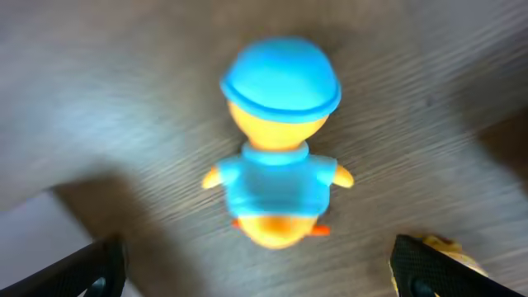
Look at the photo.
How do I reposition the tool tip sideways and up or down so it's aimed at the blue hat?
0.7cm to the right and 5.0cm up in the gripper frame.

Along the direction of approach, how far does the blue hat lie ahead of the tips?
That'd be 3.7cm.

